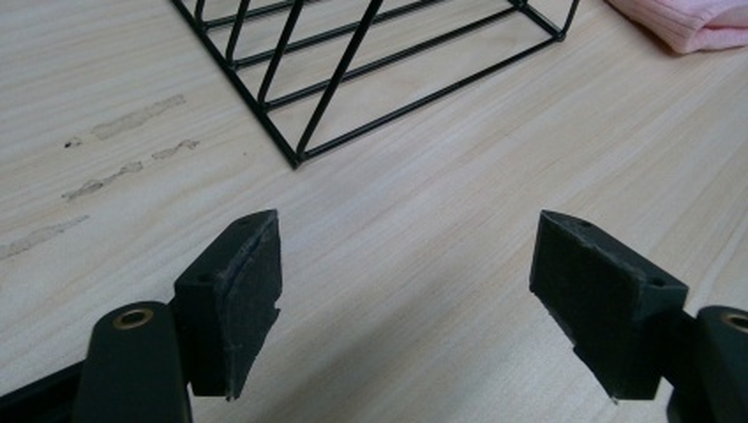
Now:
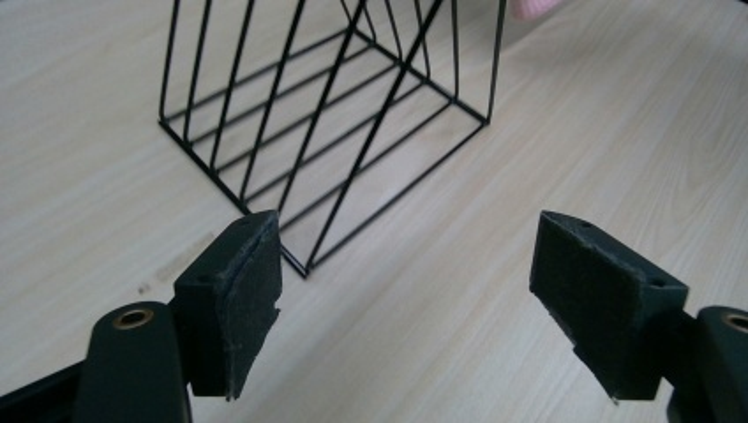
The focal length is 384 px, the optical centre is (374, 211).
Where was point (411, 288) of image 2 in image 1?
[438, 206]
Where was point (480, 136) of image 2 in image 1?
[551, 50]
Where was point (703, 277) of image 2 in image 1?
out of view
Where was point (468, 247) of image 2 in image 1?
[521, 171]
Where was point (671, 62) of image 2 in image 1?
out of view
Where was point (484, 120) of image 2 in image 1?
[557, 34]
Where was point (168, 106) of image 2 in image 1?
out of view
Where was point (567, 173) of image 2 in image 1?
[661, 109]
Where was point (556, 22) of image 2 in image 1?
out of view
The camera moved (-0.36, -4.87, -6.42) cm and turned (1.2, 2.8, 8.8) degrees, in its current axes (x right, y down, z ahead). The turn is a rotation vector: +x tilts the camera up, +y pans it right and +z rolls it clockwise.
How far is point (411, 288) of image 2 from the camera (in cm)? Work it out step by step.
Match in image 1: (438, 206)
Lens distortion: small
Corrected for the turn = (438, 206) rotated by (-1.2, -2.8, -8.8) degrees = (418, 206)
Shift in y = 206 − 288 = -82 px
Pixels from centre = 206 − 211 = -5 px
Depth = (focal length × move down − pixels from centre × move ahead) ÷ shift = (384 × (-4.87) − (-5) × (-6.42)) ÷ (-82) = (-1870.08 − 32.1) ÷ (-82) = -1902.18 ÷ (-82) = 23.2 cm
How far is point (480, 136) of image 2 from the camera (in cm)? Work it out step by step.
Match in image 1: (551, 50)
Lens distortion: small
Corrected for the turn = (551, 50) rotated by (-1.2, -2.8, -8.8) degrees = (502, 39)
Shift in y = 39 − 136 = -97 px
Pixels from centre = 39 − 211 = -172 px
Depth = (focal length × move down − pixels from centre × move ahead) ÷ shift = (384 × (-4.87) − (-172) × (-6.42)) ÷ (-97) = (-1870.08 − 1104.24) ÷ (-97) = -2974.32 ÷ (-97) = 30.7 cm
